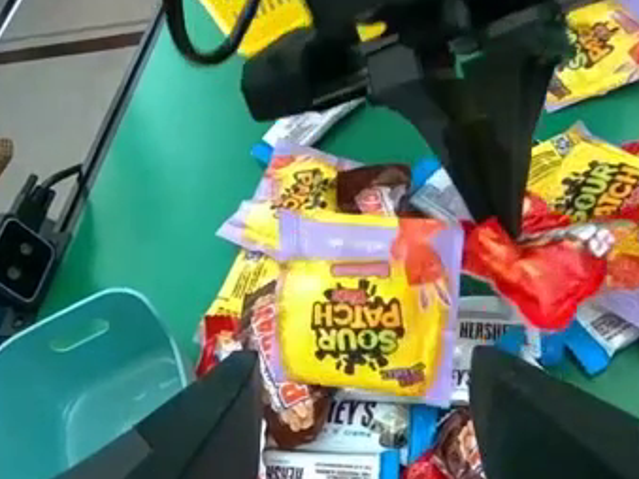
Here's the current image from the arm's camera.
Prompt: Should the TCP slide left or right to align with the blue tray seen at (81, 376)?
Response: left

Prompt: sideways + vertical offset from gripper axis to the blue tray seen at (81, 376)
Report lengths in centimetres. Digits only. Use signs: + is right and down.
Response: (-13, 11)

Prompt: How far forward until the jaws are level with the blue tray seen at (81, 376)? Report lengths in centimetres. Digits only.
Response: 21

